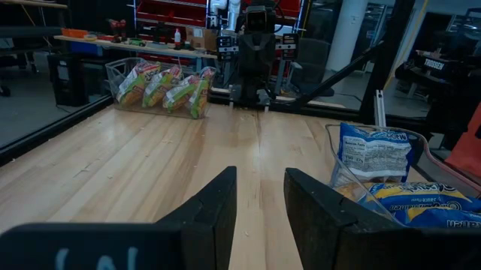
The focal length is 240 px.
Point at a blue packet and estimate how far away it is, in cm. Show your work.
Pixel: (376, 153)
Endpoints: (339, 149), (412, 160)
Size in the image = √((412 - 339)² + (160 - 149)²) = 74 px
Actual size ≈ 12.1 cm
Distance from the camera = focal length · actual size / size in the image = 240 · 12.1 / 74 = 39.2 cm
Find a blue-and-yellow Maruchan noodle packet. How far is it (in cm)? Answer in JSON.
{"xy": [401, 196], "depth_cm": 28.4}
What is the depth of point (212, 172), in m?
0.400
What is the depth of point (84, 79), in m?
2.637
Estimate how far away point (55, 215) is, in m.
0.277
